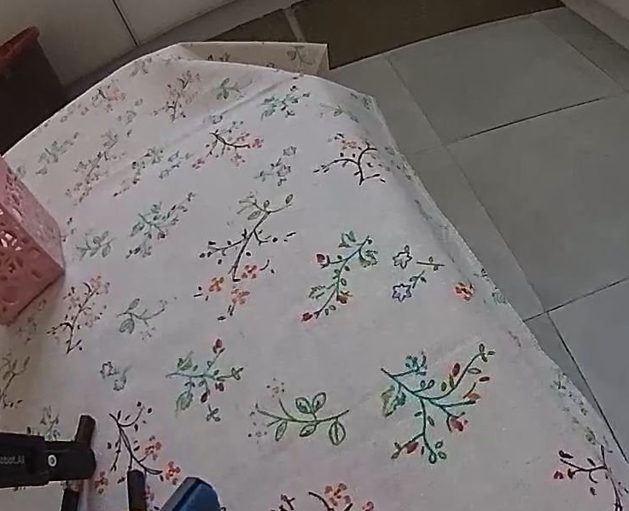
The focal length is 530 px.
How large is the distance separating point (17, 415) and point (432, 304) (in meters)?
0.26

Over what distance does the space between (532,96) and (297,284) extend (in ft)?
1.98

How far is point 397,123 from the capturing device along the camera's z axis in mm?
753

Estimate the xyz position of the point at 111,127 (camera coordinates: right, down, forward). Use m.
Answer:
(-0.192, -0.122, 0.457)

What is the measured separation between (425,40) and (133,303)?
788mm

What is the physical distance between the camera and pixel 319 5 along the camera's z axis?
114.5cm

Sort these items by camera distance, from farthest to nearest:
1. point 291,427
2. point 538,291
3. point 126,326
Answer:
point 538,291, point 126,326, point 291,427

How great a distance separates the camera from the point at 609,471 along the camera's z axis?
165mm

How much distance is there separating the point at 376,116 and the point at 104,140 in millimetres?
243

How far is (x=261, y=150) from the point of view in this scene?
0.35 m

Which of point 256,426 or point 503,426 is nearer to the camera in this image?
point 503,426

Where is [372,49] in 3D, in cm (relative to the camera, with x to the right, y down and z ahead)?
(9.1, -38.6, 92.6)

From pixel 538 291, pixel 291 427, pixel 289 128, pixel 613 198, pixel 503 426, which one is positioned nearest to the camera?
pixel 503 426

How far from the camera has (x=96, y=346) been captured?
11.40 inches

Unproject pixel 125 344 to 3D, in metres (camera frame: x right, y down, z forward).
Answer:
(-0.109, 0.046, 0.282)

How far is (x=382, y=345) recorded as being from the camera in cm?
22.3

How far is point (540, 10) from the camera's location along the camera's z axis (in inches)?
34.44

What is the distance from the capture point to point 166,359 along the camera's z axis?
0.863ft

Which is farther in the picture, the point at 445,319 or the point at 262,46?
the point at 262,46

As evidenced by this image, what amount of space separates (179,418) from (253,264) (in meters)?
0.09

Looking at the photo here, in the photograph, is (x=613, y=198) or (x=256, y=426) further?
(x=613, y=198)

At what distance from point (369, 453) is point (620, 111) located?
665 mm

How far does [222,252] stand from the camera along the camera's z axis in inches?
11.74
